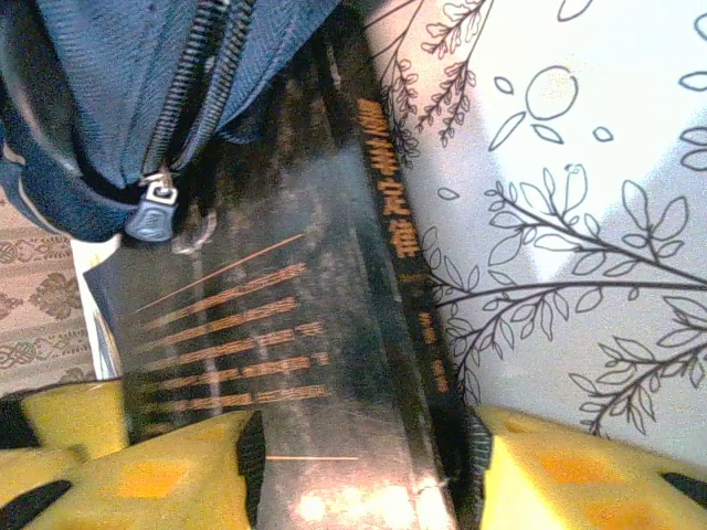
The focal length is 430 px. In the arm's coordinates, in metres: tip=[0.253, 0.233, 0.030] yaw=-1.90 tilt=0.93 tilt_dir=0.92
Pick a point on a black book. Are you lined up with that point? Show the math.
Black book: at (295, 317)
Where the gripper would land, going straight down: (378, 421)
Error right in the picture ≈ -0.028 m
Error up in the picture ≈ 0.019 m
Picture right, in the arm's axes = (cos(yaw), sin(yaw)) = (cos(-1.90), sin(-1.90)) = (-0.323, -0.946)
Picture up, in the arm's axes = (-sin(yaw), cos(yaw)) = (0.946, -0.323)
Move = error right × picture right + error up × picture up = -0.028 × (-0.323, -0.946) + 0.019 × (0.946, -0.323) = (0.027, 0.020) m
Goal = tip + move = (0.253, 0.233) + (0.027, 0.020) = (0.280, 0.253) m
Length of the move = √(0.027² + 0.020²) = 0.034 m
Lined up (within 0.02 m)? 0.034 ≥ 0.02, so no
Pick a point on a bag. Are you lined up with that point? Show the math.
Bag: at (118, 91)
Where the gripper would land, going straight down: (378, 421)
Error right in the picture ≈ -0.035 m
Error up in the picture ≈ 0.072 m
Picture right, in the arm's axes = (cos(yaw), sin(yaw)) = (cos(-1.90), sin(-1.90)) = (-0.323, -0.946)
Picture up, in the arm's axes = (-sin(yaw), cos(yaw)) = (0.946, -0.323)
Move = error right × picture right + error up × picture up = -0.035 × (-0.323, -0.946) + 0.072 × (0.946, -0.323) = (0.079, 0.010) m
Goal = tip + move = (0.253, 0.233) + (0.079, 0.010) = (0.332, 0.243) m
Length of the move = √(0.079² + 0.010²) = 0.080 m
Lined up (within 0.02 m)? 0.080 ≥ 0.02, so no
